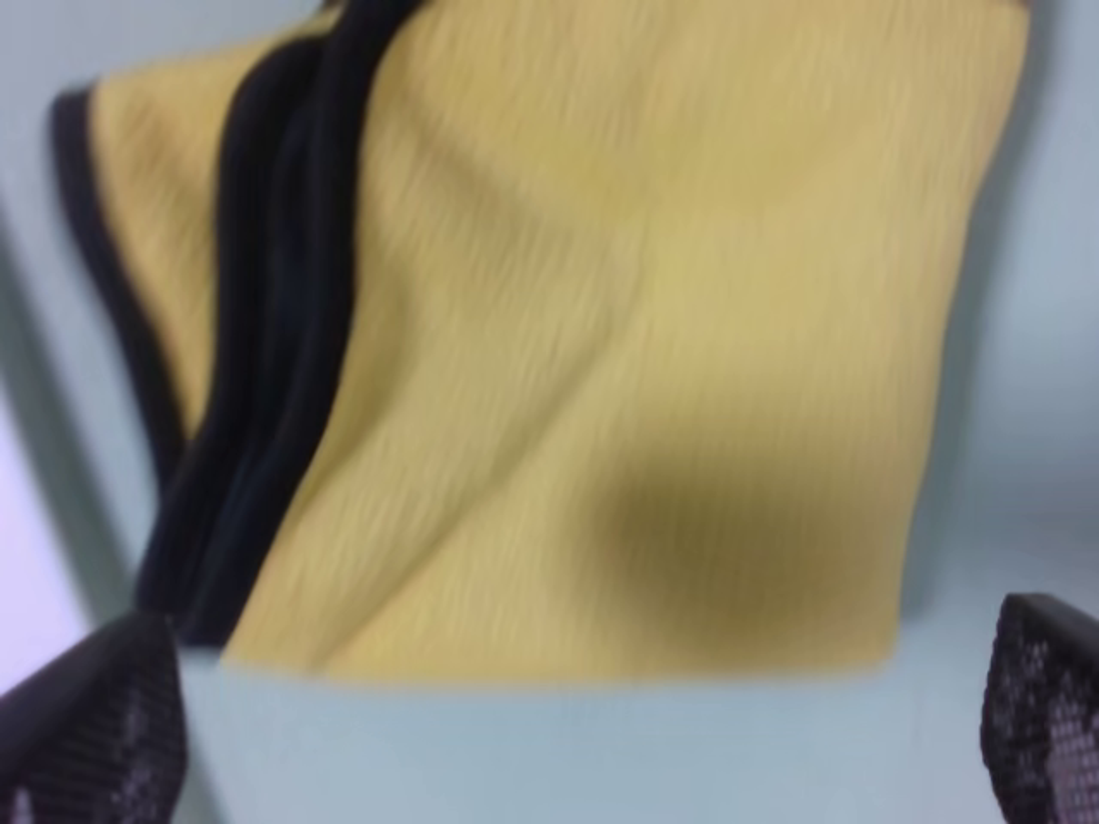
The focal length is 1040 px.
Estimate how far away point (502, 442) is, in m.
0.203
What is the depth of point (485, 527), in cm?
20.6
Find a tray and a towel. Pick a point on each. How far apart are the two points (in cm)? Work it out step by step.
Tray: pixel (567, 757), depth ≈ 24.7 cm
Towel: pixel (603, 345), depth ≈ 19.9 cm
Gap in the image plane ≈ 9.4 cm
Depth gap = 24.7 − 19.9 = 4.8 cm
Distance = √(gap in the image plane² + depth gap²) = √(9.4² + 4.8²) = 10.6 cm
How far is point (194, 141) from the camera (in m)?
0.209
